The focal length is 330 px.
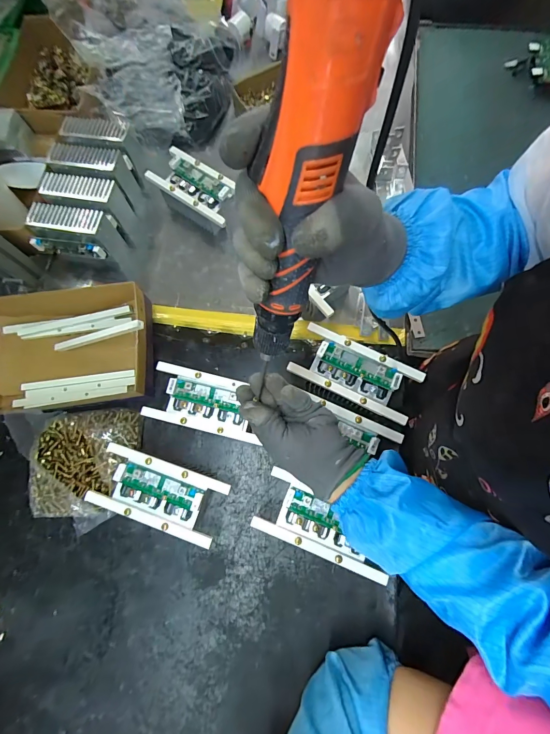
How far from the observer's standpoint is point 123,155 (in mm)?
580

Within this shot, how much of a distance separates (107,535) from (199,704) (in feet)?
0.810

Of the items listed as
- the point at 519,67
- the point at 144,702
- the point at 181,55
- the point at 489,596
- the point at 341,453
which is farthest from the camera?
the point at 519,67

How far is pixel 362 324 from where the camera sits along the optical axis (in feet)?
1.823

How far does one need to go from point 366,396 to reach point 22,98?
2.870 ft

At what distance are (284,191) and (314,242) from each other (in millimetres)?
34

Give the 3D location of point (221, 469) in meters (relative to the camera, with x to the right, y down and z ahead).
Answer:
(-0.082, 0.155, 0.504)

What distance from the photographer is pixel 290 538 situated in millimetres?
429

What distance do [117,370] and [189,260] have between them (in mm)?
226

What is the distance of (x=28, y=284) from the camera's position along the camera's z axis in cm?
56.6

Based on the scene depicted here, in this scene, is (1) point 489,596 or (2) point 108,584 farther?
(2) point 108,584

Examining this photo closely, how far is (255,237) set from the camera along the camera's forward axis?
0.194m

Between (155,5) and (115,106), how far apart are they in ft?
0.774

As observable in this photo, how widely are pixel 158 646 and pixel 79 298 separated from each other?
511 mm

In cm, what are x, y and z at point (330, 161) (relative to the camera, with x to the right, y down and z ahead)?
(2.9, -10.6, 17.2)

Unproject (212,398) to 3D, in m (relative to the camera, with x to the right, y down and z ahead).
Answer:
(-0.089, 0.045, 0.475)

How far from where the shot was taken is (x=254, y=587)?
463mm

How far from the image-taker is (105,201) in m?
0.544

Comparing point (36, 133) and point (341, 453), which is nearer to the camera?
point (341, 453)

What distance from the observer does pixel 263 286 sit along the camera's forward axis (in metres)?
0.216

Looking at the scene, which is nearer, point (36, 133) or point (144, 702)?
point (144, 702)

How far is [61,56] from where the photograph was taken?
26.99 inches

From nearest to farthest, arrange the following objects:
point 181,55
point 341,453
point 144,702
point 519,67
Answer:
point 341,453 < point 144,702 < point 181,55 < point 519,67
